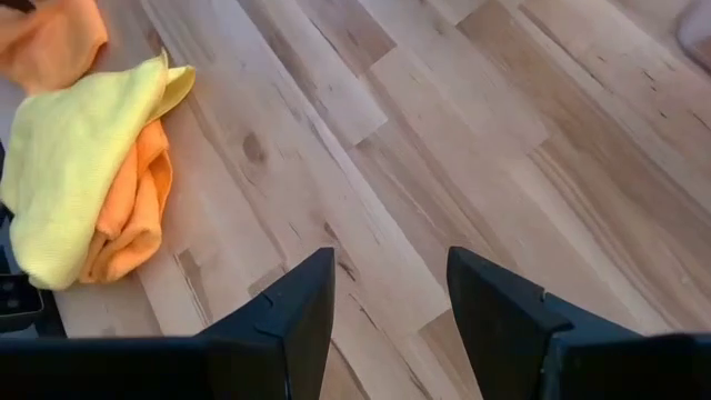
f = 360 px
Tell me the distance from the viewpoint to pixel column 450, row 141. Tell me briefly.
Around 10.9 inches.
distance from camera to pixel column 211, row 279? Tell me briefly.
The camera is 12.2 inches from pixel column 211, row 279.
Distance from camera to pixel column 667, row 46: does it exceed 4.4 inches? True or false?
True.
Which has the larger depth value, pixel column 479, row 356 or pixel column 49, row 269? Tell me briefly.
Pixel column 49, row 269, I'd say.
Pixel column 479, row 356 is how far from pixel column 667, row 46? Tell me briefly.
About 11.2 inches.
